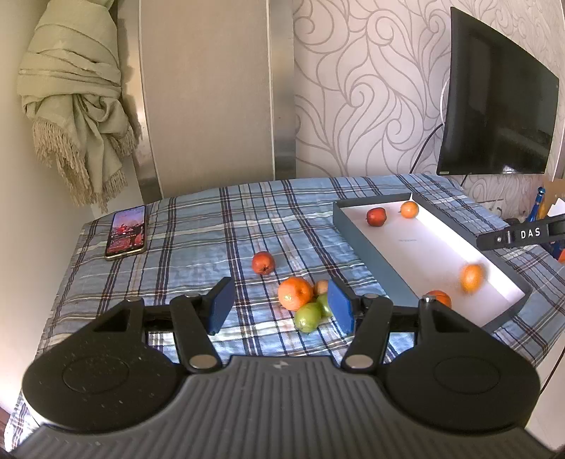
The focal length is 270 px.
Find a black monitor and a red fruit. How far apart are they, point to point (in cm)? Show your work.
Black monitor: pixel (494, 106), depth ~ 60.8 cm
Red fruit: pixel (263, 262), depth ~ 33.5 cm
Gap across the image ~ 86.7 cm
Depth gap = 60.8 - 33.5 = 27.3 cm
Distance = sqrt(gap across the image**2 + depth gap**2) = sqrt(86.7**2 + 27.3**2) = 90.9 cm
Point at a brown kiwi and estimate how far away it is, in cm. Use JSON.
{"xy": [320, 286], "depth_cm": 30.0}
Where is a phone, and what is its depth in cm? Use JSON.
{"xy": [126, 231], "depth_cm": 42.7}
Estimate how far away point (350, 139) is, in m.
0.690
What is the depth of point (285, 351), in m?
0.245
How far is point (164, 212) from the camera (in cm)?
48.2
